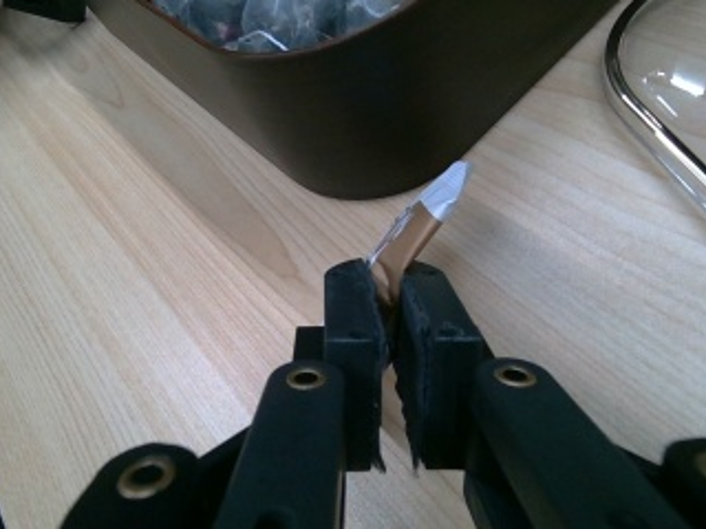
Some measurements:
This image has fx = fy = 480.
the depth at the small packet located at x=420, y=225?
(A) 98 millimeters
(B) 203 millimeters
(A)
From the camera, how far is the spot at x=305, y=217?
(A) 77 millimeters
(B) 168 millimeters
(B)
Depth to the spot at x=146, y=272, please.
(A) 178 millimeters
(B) 287 millimeters
(A)
In terms of depth, which comes first from the camera: the spot at x=36, y=144 or the spot at x=318, y=278?
(A) the spot at x=318, y=278
(B) the spot at x=36, y=144
(A)
How far into the scene is the spot at x=157, y=417, counting from the camera?
(A) 150 millimeters
(B) 70 millimeters
(A)
What's the camera depth reading for the spot at x=281, y=309?
(A) 87 millimeters
(B) 48 millimeters
(C) 155 millimeters
(C)
What's the depth to the spot at x=321, y=404?
(A) 120 millimeters
(B) 64 millimeters
(C) 34 millimeters
(B)
